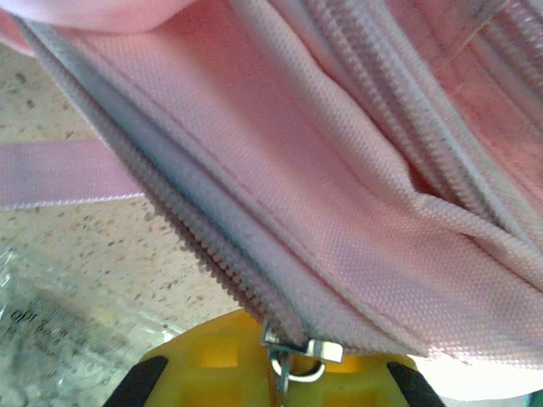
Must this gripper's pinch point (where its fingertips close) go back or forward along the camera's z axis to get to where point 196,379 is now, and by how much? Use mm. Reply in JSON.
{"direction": "back", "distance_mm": 35}

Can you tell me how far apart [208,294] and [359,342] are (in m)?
0.14

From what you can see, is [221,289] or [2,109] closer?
[2,109]

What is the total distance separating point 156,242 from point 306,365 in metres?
0.13

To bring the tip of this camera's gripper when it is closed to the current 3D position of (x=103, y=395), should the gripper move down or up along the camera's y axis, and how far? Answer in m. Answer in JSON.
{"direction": "down", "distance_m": 0.061}

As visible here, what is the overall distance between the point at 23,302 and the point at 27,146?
7.0 cm

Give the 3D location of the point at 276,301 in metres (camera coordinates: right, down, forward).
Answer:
(0.001, 0.021, 0.071)

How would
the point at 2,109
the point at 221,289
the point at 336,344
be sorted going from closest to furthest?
1. the point at 336,344
2. the point at 2,109
3. the point at 221,289

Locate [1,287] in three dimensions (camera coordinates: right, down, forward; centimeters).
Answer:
(-11.8, 3.7, 14.3)

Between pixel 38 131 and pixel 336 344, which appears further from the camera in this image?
pixel 38 131

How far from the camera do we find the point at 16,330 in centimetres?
14.5

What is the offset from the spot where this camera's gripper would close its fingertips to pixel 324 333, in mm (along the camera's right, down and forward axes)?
(10, -8, -26)

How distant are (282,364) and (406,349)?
0.087ft

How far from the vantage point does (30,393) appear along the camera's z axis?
0.483 ft

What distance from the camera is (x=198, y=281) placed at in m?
0.19

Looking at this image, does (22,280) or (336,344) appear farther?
(22,280)

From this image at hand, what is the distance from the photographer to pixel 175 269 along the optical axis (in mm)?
180

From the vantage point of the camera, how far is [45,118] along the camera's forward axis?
0.496ft

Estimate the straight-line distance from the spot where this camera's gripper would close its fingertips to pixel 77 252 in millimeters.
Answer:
115

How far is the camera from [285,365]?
2.40 inches

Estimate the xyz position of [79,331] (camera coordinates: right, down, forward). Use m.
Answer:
(-0.092, 0.062, 0.157)

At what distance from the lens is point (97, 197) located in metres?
0.16

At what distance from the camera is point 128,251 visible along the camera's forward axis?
16.9cm

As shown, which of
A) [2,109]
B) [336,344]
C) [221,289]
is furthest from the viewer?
[221,289]

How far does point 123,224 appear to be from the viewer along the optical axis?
16.8 cm

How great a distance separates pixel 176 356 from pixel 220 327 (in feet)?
0.05

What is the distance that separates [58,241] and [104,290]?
3.2cm
